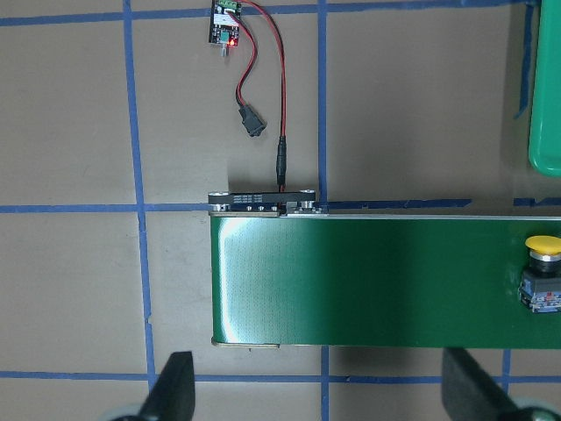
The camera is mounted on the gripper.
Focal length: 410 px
how far is the yellow-capped button located at 544,245 off the gripper centerline, left or right? Report lengths in centimetres. A rough figure will do.
Approximately 27 centimeters to the right.
what is distance of the yellow-capped button located at 544,245 to the camera
Report lengths in centimetres. A rough figure will do.
Its depth is about 43 centimeters.
